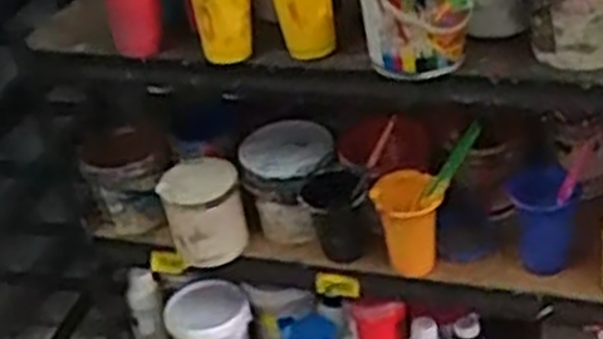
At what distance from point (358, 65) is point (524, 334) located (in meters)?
0.451

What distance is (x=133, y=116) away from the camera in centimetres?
122.1

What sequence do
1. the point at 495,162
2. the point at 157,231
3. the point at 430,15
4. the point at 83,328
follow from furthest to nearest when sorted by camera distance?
1. the point at 83,328
2. the point at 157,231
3. the point at 495,162
4. the point at 430,15

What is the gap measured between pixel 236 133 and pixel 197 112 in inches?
2.08

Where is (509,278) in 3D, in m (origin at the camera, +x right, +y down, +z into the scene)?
(0.241, 0.126, 1.098)

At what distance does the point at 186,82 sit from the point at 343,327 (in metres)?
0.443

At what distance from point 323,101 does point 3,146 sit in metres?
0.691

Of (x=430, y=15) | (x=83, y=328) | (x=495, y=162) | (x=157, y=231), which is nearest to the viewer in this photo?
(x=430, y=15)

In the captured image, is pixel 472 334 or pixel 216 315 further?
pixel 216 315

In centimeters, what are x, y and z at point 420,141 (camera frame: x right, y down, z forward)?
(13.6, -3.2, 108.5)

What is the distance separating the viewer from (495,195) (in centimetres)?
114.9

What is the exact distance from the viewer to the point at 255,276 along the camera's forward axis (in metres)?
1.261

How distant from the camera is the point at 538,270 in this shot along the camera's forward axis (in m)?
1.099

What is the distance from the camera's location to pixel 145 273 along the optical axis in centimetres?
136.7

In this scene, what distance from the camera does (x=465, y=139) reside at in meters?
0.996

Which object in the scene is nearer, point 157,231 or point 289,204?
point 289,204

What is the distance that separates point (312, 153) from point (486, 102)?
278mm

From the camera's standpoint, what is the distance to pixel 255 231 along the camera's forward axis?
3.991ft

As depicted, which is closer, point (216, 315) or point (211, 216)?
point (211, 216)

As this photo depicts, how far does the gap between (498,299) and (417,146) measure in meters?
0.202

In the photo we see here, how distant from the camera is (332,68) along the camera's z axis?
1002 millimetres

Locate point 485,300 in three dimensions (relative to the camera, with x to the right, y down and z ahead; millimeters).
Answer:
(212, 151, 1091)

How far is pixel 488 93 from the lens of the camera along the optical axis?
0.927 metres
